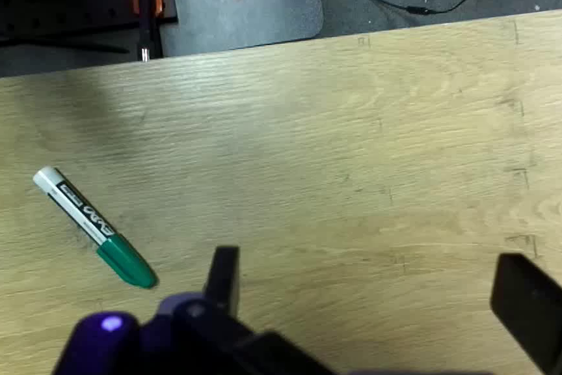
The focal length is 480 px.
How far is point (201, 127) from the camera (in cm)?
40.2
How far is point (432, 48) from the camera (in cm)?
41.1
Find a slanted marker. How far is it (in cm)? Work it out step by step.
Pixel: (96, 228)
Opposite edges: (39, 170), (151, 288)
Span in the image = sqrt((151 - 39)^2 + (288 - 170)^2) = 163 px
True span: about 13.0 cm
Depth = focal length * true span / span in the image = 480 * 13.0 / 163 = 38.3 cm
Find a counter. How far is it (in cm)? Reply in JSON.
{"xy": [336, 150], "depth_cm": 41.2}
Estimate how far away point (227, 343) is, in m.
0.098
